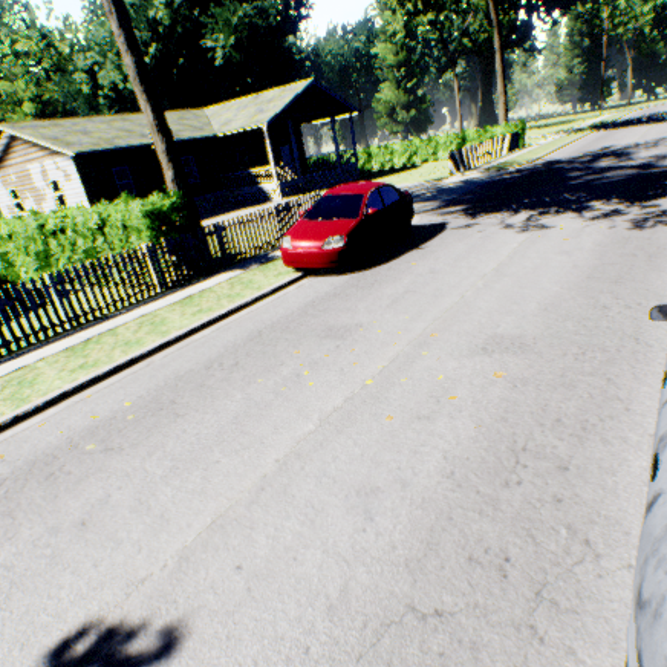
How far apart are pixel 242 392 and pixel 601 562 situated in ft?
15.2

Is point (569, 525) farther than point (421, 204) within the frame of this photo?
No

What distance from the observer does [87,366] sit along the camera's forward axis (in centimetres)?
832

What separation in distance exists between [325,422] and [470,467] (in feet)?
5.79

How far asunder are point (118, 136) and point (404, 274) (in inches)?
1006

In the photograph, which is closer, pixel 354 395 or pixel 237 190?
pixel 354 395

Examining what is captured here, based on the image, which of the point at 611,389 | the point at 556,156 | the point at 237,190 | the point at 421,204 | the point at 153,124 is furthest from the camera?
the point at 237,190

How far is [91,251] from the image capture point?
1451 centimetres

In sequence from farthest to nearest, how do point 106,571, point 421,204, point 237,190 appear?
point 237,190 → point 421,204 → point 106,571

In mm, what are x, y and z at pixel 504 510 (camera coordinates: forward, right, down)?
(3680, 1336, 1392)

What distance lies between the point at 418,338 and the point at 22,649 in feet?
18.5

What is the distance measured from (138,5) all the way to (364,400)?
56649 mm

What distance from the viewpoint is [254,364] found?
7.37m

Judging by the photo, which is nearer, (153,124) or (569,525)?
(569,525)

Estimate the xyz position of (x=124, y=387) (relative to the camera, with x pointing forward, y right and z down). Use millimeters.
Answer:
(7452, -3166, 861)

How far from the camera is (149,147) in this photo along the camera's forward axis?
3083 centimetres

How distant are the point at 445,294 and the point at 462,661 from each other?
22.7 ft

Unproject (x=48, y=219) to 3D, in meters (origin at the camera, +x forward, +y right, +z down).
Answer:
(15.36, -8.59, -3.34)

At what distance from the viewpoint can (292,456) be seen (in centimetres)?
489

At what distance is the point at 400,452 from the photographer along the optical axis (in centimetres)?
464

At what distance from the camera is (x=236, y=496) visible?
4429 millimetres

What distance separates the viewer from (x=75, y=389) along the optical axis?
24.9 ft

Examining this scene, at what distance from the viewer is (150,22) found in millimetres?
44848
